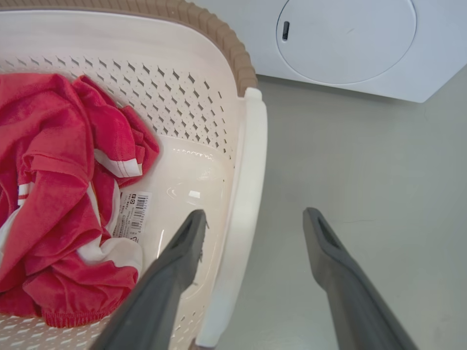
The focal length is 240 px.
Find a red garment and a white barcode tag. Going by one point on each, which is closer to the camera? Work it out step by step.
Red garment: pixel (30, 124), depth ≈ 17.3 cm
White barcode tag: pixel (134, 200), depth ≈ 23.2 cm
Comparison: 17.3 < 23.2
Closer: red garment
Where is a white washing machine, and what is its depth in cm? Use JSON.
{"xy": [385, 47], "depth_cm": 19.9}
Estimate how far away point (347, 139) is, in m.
0.254
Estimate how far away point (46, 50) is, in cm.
17.3
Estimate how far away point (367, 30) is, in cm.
18.7
